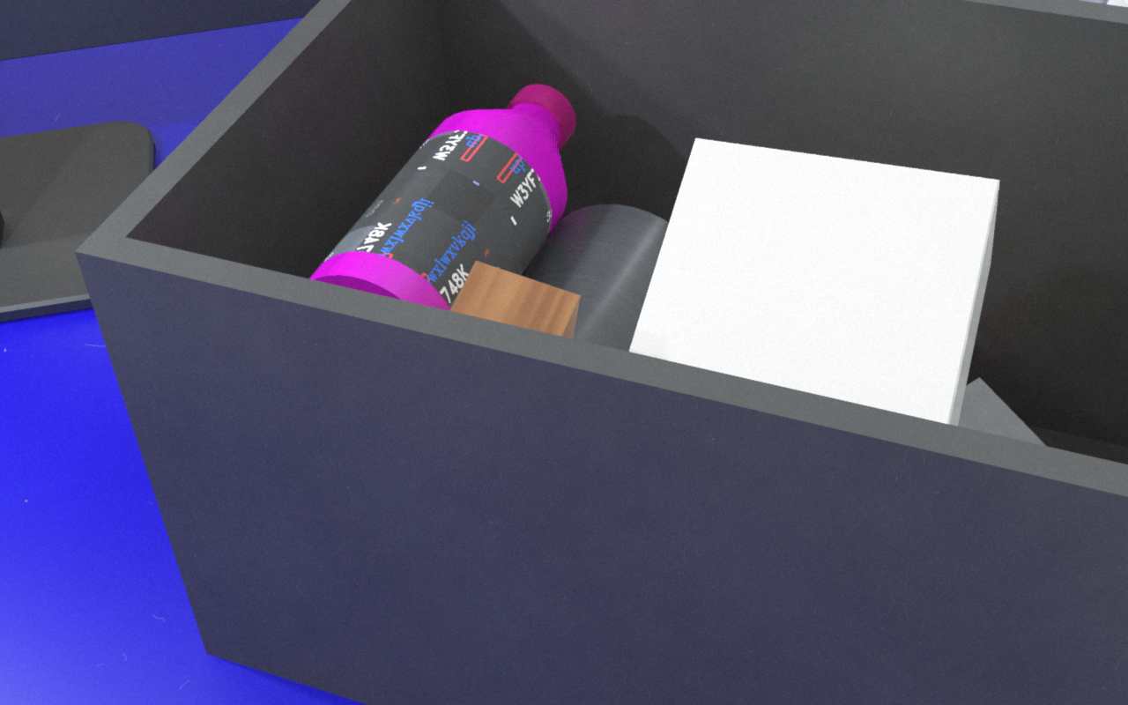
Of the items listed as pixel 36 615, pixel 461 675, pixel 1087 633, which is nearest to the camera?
pixel 1087 633

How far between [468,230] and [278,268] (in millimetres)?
92

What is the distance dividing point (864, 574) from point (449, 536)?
0.501 ft

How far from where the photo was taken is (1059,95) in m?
0.673

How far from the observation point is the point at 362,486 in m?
0.600

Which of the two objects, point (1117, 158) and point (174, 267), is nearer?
point (174, 267)

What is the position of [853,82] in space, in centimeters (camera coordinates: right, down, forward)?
(12.1, -11.3, 70.7)

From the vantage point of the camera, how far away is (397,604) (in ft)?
2.101

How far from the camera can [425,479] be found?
1.913 ft

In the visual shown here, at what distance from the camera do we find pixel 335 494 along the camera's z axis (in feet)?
2.002

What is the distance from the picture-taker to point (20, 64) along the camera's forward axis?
109.9cm

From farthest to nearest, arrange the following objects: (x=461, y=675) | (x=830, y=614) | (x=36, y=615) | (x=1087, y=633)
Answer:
1. (x=36, y=615)
2. (x=461, y=675)
3. (x=830, y=614)
4. (x=1087, y=633)

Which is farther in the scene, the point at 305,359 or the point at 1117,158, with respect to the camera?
the point at 1117,158

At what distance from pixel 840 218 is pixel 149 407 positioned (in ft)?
0.866

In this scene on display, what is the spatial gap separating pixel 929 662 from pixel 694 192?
0.652ft

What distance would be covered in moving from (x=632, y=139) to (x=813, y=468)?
0.993ft

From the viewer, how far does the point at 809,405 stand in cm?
49.8

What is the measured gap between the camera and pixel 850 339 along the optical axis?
59.4 cm

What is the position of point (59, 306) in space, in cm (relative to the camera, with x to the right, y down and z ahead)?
(-26.9, -2.5, 89.8)

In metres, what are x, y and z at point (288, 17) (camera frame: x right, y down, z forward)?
(-0.147, -0.179, 0.900)

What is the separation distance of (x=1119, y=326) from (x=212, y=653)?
41.7 centimetres

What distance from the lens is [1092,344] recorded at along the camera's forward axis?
2.446ft

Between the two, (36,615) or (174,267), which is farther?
(36,615)
